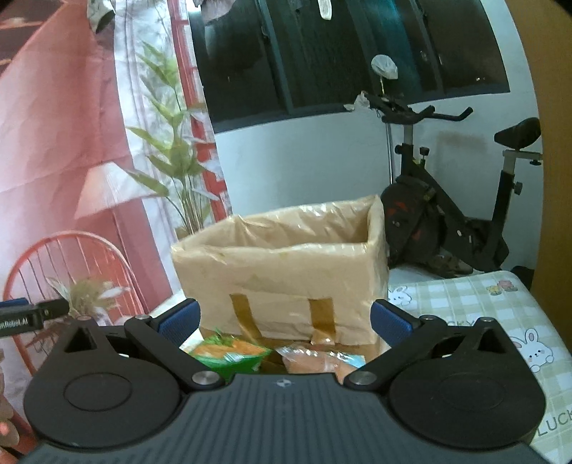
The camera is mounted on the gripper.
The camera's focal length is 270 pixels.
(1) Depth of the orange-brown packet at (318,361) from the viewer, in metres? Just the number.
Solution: 0.27
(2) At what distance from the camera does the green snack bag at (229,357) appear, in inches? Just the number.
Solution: 10
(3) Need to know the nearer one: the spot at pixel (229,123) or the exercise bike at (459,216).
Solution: exercise bike at (459,216)
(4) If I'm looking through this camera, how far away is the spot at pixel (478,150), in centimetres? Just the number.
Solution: 104
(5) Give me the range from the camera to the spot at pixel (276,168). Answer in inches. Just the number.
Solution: 54
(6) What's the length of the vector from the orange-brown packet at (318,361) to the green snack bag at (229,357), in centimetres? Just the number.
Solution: 10
